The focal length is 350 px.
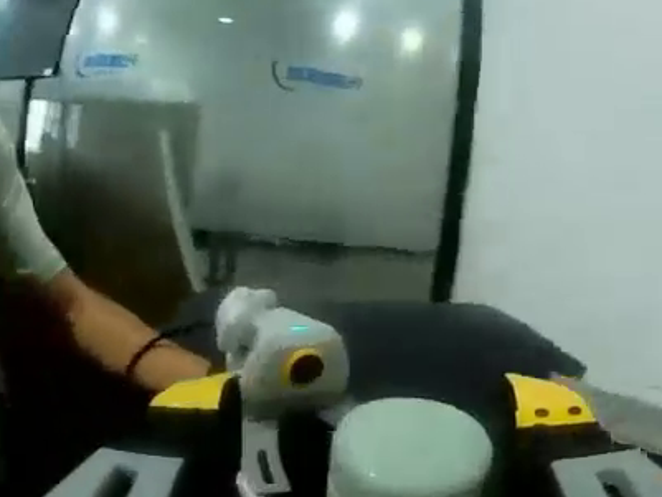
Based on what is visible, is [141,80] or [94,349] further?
[141,80]

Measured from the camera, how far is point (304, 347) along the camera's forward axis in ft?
0.634

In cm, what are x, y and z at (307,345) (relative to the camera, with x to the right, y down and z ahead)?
(-1.4, 5.6, 19.4)

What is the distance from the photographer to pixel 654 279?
0.336 m

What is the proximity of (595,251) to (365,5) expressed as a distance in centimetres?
86.8

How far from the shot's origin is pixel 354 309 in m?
0.692

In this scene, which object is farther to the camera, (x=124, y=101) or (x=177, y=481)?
(x=124, y=101)

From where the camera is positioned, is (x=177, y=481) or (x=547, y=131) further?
(x=547, y=131)

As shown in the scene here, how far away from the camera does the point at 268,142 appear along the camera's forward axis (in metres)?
0.894

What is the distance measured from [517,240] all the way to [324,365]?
650 mm

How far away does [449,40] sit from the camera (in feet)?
2.837

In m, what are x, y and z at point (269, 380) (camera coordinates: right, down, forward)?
(-0.036, 0.076, 0.188)

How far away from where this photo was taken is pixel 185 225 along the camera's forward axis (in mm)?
934

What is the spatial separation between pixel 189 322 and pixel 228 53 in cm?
71.1

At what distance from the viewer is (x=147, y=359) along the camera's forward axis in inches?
12.72

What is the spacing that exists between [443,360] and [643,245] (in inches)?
14.20

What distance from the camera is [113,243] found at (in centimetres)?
92.4

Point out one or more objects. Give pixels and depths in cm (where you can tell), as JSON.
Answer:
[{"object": "box", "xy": [649, 415]}, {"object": "person", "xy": [10, 184]}, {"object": "lid", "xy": [410, 454], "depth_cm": 9.5}]
